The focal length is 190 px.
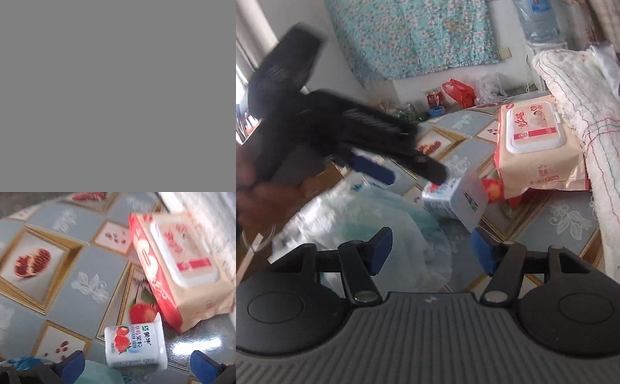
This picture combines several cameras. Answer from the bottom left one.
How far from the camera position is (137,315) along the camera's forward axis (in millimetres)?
247

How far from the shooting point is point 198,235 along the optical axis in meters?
0.256

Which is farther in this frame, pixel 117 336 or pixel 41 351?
pixel 41 351

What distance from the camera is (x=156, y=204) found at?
1.175ft

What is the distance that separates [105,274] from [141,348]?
0.419ft

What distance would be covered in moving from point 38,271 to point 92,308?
99mm

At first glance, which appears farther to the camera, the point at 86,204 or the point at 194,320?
the point at 86,204

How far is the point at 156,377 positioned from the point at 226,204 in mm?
321

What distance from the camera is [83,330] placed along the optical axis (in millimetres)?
231

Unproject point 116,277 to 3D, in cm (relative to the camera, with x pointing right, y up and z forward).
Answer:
(-0.3, 1.5, 27.0)

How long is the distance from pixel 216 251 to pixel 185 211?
3.29 inches

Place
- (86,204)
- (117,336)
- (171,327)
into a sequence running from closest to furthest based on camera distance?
1. (117,336)
2. (171,327)
3. (86,204)

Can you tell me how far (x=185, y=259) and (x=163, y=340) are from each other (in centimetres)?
11.4

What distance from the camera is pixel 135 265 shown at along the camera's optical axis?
0.283 metres

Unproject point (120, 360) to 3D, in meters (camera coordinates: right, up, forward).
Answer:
(0.002, -0.070, 0.174)

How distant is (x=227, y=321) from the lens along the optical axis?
0.833 feet

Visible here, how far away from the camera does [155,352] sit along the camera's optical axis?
173mm

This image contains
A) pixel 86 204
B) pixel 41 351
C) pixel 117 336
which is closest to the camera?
pixel 117 336

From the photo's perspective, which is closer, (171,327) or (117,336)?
(117,336)

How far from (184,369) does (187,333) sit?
49 mm

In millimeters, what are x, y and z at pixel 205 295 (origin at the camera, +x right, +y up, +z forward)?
(109, -8, 222)

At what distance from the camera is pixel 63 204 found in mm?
335

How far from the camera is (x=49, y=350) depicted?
0.703ft
